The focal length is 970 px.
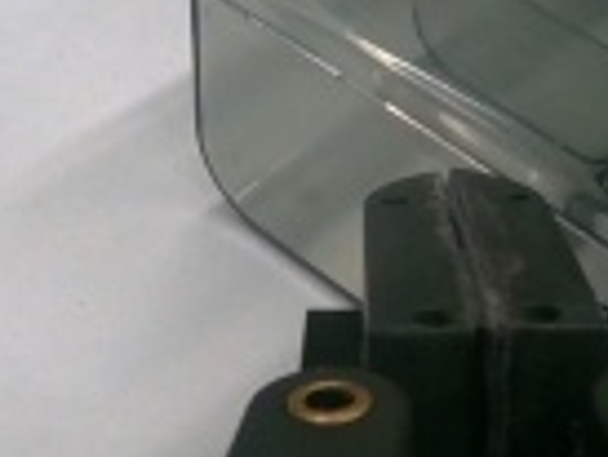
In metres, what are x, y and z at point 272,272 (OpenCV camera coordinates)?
(-0.005, 0.008, 0.169)

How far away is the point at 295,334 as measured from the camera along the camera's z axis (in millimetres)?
160

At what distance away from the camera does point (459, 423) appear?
3.33 inches

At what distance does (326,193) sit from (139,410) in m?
0.044

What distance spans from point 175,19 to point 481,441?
0.150m

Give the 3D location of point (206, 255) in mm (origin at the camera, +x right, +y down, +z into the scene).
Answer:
(-16, 5, 170)

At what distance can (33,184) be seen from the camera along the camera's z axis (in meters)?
0.178

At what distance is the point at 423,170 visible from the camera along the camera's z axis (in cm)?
13.5

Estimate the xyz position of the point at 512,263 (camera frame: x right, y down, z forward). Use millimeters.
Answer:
(21, 4, 96)

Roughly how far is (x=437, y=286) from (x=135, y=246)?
8.8cm

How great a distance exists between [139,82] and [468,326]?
12.8 cm

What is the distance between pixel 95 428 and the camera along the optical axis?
146mm

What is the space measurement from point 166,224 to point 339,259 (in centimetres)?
3.3

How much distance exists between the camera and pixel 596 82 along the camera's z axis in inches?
8.33

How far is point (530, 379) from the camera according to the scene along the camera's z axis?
84 millimetres

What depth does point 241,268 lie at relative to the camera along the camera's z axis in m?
0.169

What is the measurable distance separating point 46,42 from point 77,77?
0.040 ft

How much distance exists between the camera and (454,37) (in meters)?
0.214
